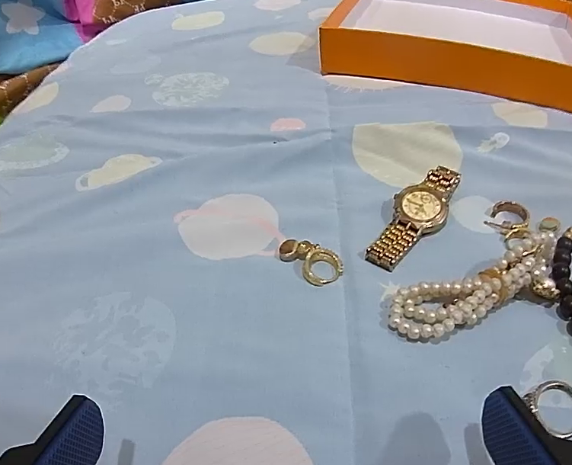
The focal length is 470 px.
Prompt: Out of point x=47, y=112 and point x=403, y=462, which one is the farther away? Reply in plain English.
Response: Point x=47, y=112 is farther.

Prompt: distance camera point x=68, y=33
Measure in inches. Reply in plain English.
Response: Somewhere near 21.9 in.

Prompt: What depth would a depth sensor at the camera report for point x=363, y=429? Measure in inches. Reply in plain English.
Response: It's 5.1 in away.

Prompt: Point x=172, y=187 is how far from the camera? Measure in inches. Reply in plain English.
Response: About 8.7 in.

